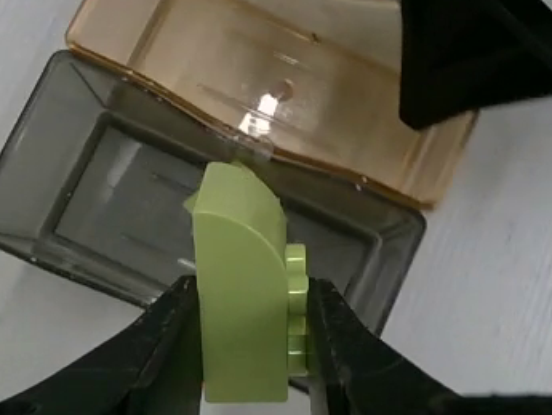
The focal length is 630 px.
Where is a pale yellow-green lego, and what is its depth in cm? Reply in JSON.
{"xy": [240, 286], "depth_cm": 13.4}
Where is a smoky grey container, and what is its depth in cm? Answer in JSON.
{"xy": [66, 175], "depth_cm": 29.7}
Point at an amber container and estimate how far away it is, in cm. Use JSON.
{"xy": [240, 23], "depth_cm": 31.1}
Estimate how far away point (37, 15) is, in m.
0.308
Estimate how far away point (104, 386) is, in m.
0.082
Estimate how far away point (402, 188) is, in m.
0.304
